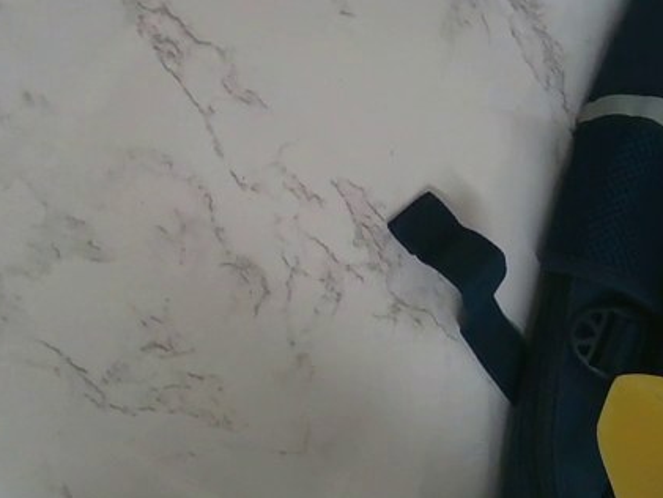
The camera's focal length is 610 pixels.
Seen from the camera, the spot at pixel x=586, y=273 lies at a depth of 28 centimetres.
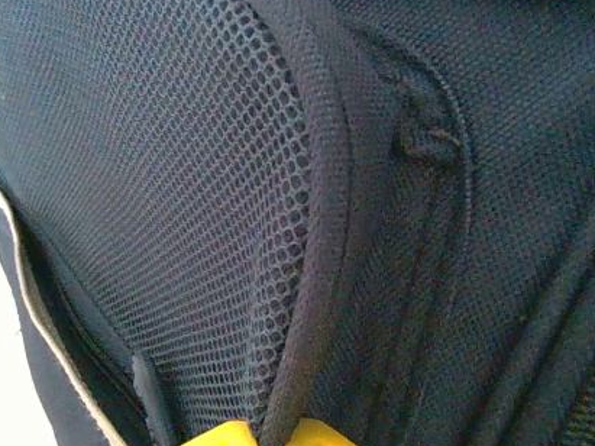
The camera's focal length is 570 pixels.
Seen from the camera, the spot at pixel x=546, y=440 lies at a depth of 10 centimetres.
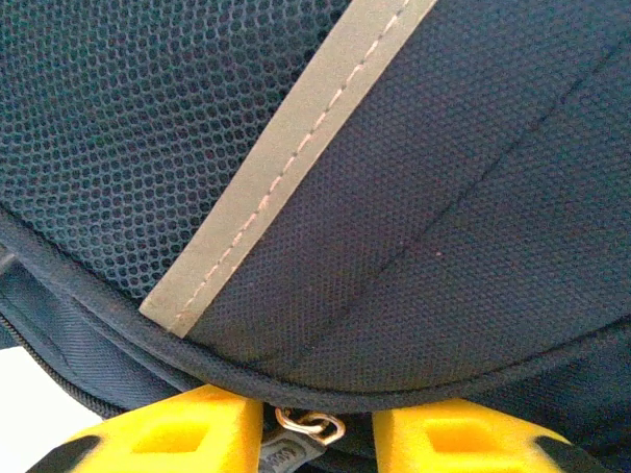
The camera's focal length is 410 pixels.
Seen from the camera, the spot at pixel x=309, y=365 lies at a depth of 7 centimetres.
